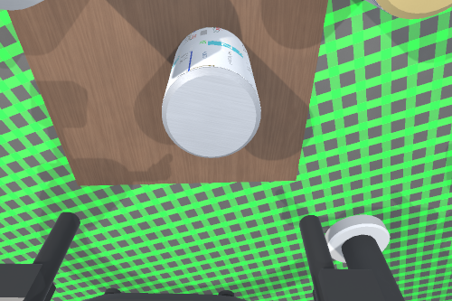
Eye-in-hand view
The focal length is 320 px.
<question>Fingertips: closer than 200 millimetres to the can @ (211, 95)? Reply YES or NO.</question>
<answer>YES</answer>
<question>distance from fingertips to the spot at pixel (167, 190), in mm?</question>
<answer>Approximately 281 millimetres.</answer>
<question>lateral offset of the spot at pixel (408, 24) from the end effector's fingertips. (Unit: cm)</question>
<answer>From here, 18.5 centimetres right.</answer>
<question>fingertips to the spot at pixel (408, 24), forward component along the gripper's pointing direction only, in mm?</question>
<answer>Around 224 millimetres to go.</answer>
